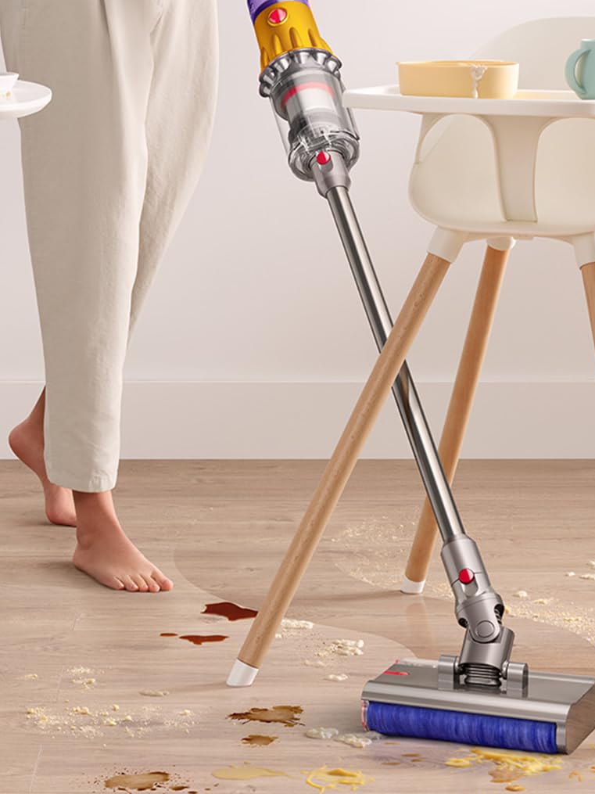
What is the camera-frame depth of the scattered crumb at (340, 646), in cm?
385.8
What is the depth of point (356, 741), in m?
3.540
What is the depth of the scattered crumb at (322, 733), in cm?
355.6
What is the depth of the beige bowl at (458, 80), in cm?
357.7
